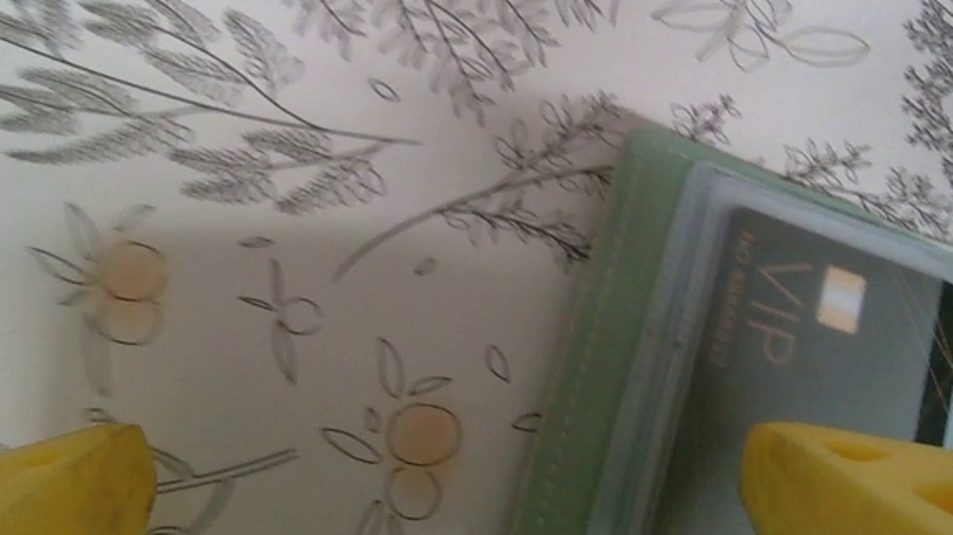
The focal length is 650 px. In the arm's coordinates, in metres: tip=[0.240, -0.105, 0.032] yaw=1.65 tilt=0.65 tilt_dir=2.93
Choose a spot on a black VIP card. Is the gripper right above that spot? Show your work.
Black VIP card: at (824, 332)
Going straight down, the gripper lands at: (444, 426)
Offset right in the image ~ 0.069 m
Offset up in the image ~ 0.015 m
Image right, in the arm's axes = (cos(yaw), sin(yaw)) = (cos(1.65), sin(1.65)) = (-0.079, 0.997)
Image up, in the arm's axes = (-sin(yaw), cos(yaw)) = (-0.997, -0.079)
Move = offset right * image right + offset up * image up = 0.069 * (-0.079, 0.997) + 0.015 * (-0.997, -0.079) = (-0.020, 0.068) m
New position = tip + move = (0.240, -0.105) + (-0.020, 0.068) = (0.220, -0.037) m
Distance to move = sqrt((-0.020)**2 + 0.068**2) = 0.071 m
Lined up (within 0.02 m)? 0.071 >= 0.02, so no
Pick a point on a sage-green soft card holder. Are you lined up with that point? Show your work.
Sage-green soft card holder: at (744, 296)
Going straight down, the gripper lands at: (444, 426)
Offset right in the image ~ 0.053 m
Offset up in the image ~ 0.022 m
Image right, in the arm's axes = (cos(yaw), sin(yaw)) = (cos(1.65), sin(1.65)) = (-0.079, 0.997)
Image up, in the arm's axes = (-sin(yaw), cos(yaw)) = (-0.997, -0.079)
Move = offset right * image right + offset up * image up = 0.053 * (-0.079, 0.997) + 0.022 * (-0.997, -0.079) = (-0.026, 0.051) m
New position = tip + move = (0.240, -0.105) + (-0.026, 0.051) = (0.214, -0.054) m
Distance to move = sqrt((-0.026)**2 + 0.051**2) = 0.057 m
Lined up (within 0.02 m)? 0.057 >= 0.02, so no
